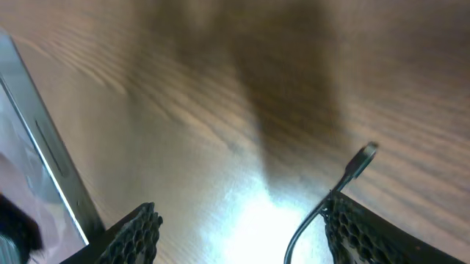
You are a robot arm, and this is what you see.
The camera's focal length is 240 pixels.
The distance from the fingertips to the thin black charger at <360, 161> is 149 mm.
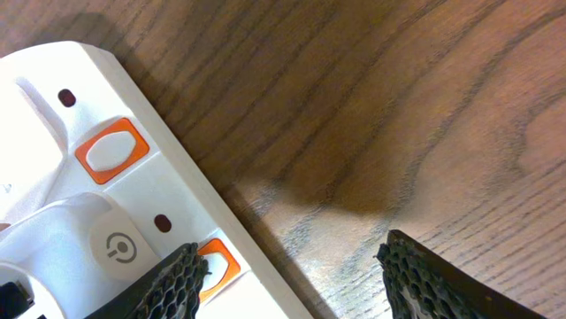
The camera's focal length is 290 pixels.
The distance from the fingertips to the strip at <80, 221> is 60 mm.
